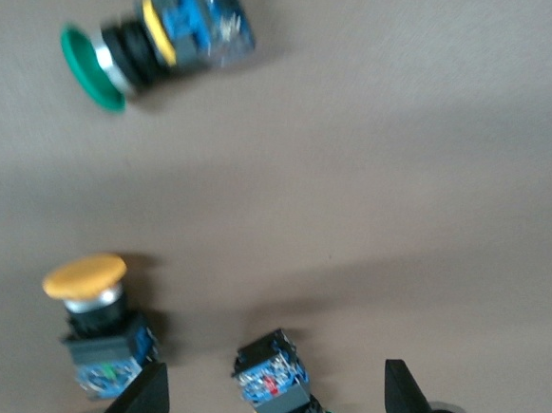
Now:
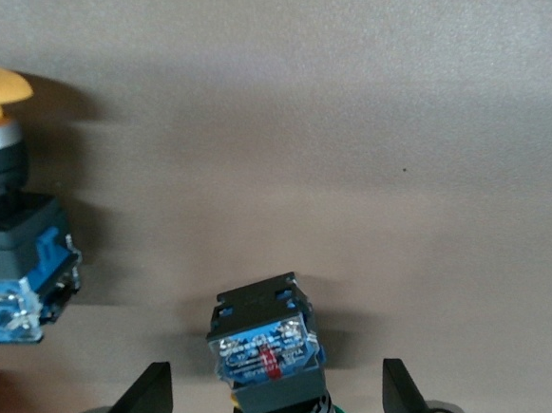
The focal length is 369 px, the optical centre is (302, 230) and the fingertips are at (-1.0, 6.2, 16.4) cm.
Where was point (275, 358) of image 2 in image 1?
[273, 383]
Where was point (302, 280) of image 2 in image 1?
[286, 332]
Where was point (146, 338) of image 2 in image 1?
[200, 384]
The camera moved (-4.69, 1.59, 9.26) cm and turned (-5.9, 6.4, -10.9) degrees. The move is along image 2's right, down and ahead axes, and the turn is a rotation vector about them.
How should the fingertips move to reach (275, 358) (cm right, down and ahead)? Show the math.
Same point in image 1: (273, 383)
Lens distortion: small
With the camera's turn undone = (273, 383) rotated by (5.9, -6.4, 10.9) degrees = (208, 331)
Disparity in x = 208 − 275 = -67 px
Pixels from centre = 208 − 302 = -94 px
Depth = (focal length × move right − pixels from centre × move ahead) / disparity = (369 × (-4.69) − (-94) × 9.26) / (-67) = (-1730.61 − (-870.44)) / (-67) = -860.17 / (-67) = 12.8 cm
Right of the camera = (x − centre x) × depth / focal length = (275 − 302) × 12.8 / 369 = -0.9 cm
Down from the camera = (y − centre y) × depth / focal length = (358 − 230) × 12.8 / 369 = 4.4 cm
Offset = (right, down, depth) − fingertips = (-0.9, 4.4, 12.8) − (-1.0, 6.2, 16.4) = (0.1, -1.8, -3.6) cm
Between the fingers? no
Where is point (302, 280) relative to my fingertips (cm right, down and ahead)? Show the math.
Same point in image 1: (286, 332)
Lens distortion: small
With the camera's turn undone = (286, 332) rotated by (5.9, -6.4, 10.9) degrees = (230, 285)
Disparity in x = 230 − 302 = -72 px
Pixels from centre = 230 − 302 = -72 px
Depth = (focal length × move right − pixels from centre × move ahead) / disparity = (369 × (-4.69) − (-72) × 9.26) / (-72) = (-1730.61 − (-666.72)) / (-72) = -1063.89 / (-72) = 14.8 cm
Right of the camera = (x − centre x) × depth / focal length = (302 − 302) × 14.8 / 369 = 0.0 cm
Down from the camera = (y − centre y) × depth / focal length = (280 − 230) × 14.8 / 369 = 2.0 cm
Offset = (right, down, depth) − fingertips = (0.0, 2.0, 14.8) − (-1.0, 6.2, 16.4) = (1.0, -4.2, -1.6) cm
Between the fingers? no
